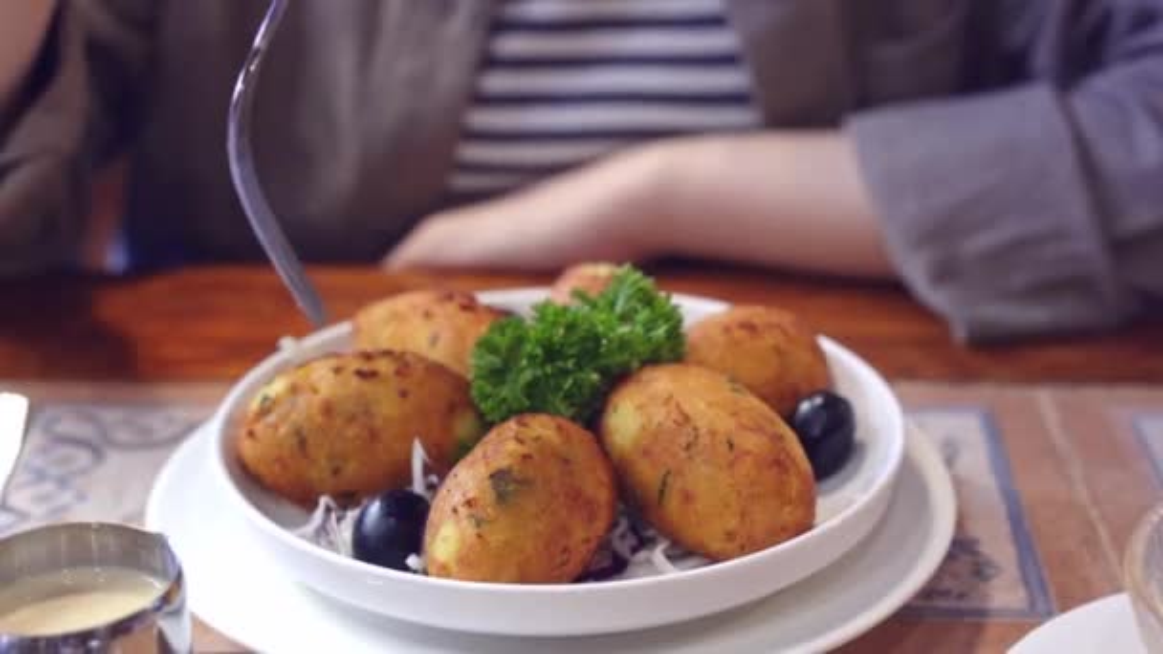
Give an estimate of the overall length of the white plate located at (580, 599). Tell me briefly.
Answer: It's 186 mm long.
I need the length of the fried codfish cake located at (354, 425). Tell me briefly.
Answer: I'd put the fried codfish cake located at (354, 425) at 73 mm.
What's the physical length of the black olive located at (825, 431)? Tell me briefly.
Answer: About 27 mm.
